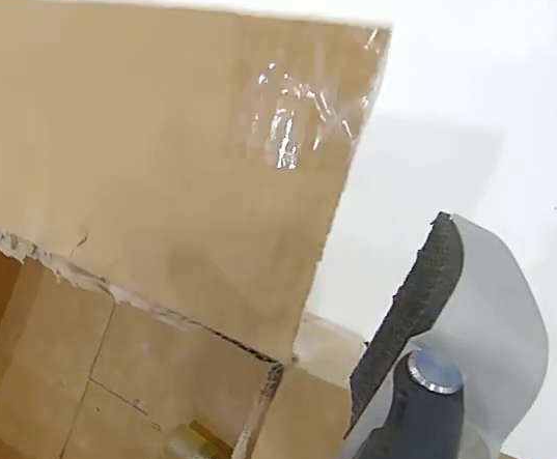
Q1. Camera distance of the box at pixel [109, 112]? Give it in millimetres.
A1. About 224 millimetres

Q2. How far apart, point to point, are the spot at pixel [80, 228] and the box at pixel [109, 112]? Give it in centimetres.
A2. About 5.8 centimetres

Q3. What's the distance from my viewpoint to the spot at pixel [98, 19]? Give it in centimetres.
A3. About 23.1 centimetres

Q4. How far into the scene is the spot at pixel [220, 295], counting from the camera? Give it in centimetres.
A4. About 19.9 centimetres

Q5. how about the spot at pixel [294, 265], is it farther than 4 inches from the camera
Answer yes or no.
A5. Yes

